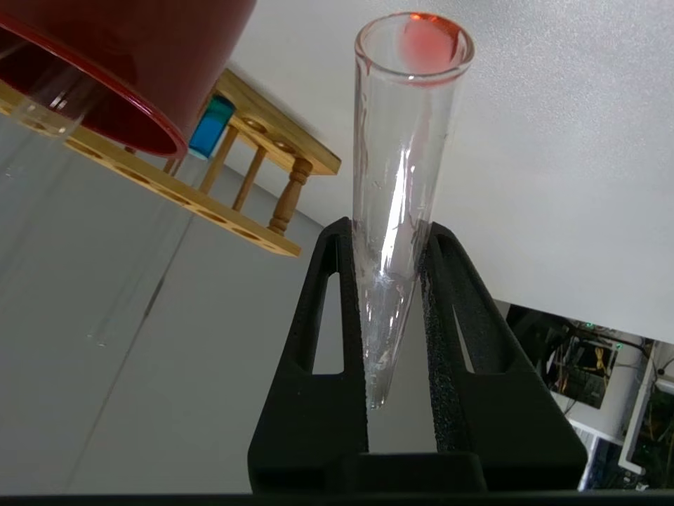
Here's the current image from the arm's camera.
[request] Would the spot at pixel column 597, row 76 be farther from the viewpoint than the spot at pixel column 21, row 423?
[reply] No
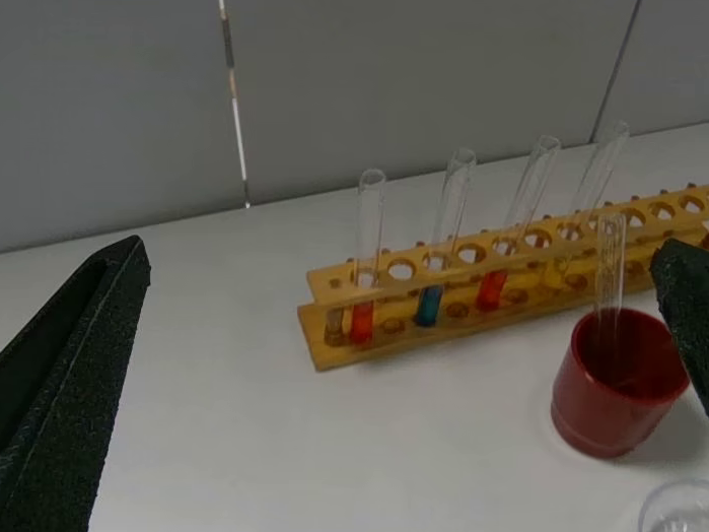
[request] Would the spot at pixel column 236, row 279 be farther from the viewpoint than the spot at pixel column 598, row 338?
[reply] Yes
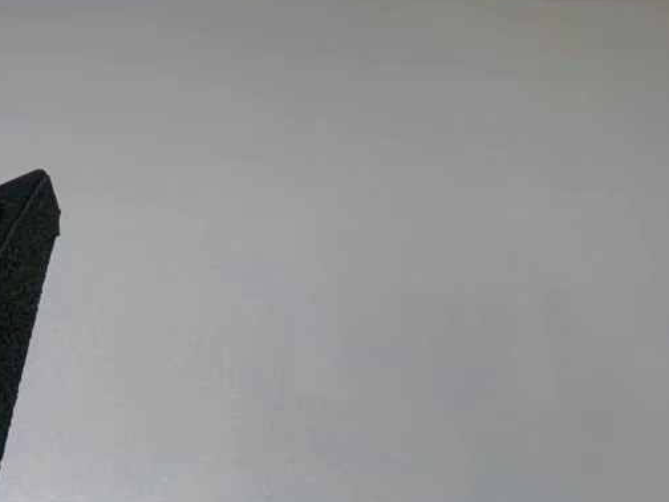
[request] Would the spot at pixel column 205, row 5 be farther from the viewpoint than the spot at pixel column 404, row 453?
[reply] Yes
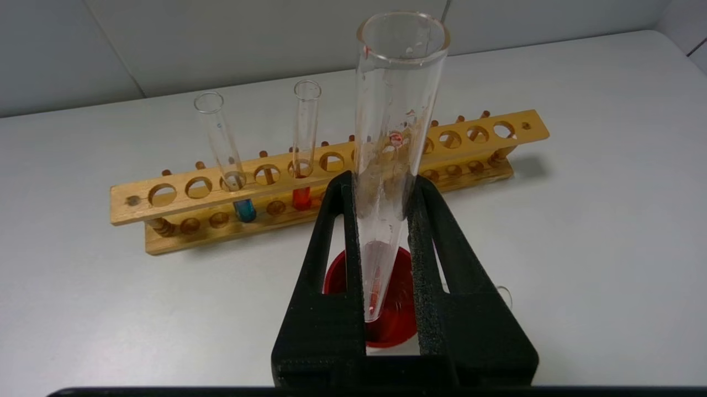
[request] Would the spot at pixel column 594, row 74 be farther from the viewpoint than the spot at pixel column 168, row 209?
[reply] Yes
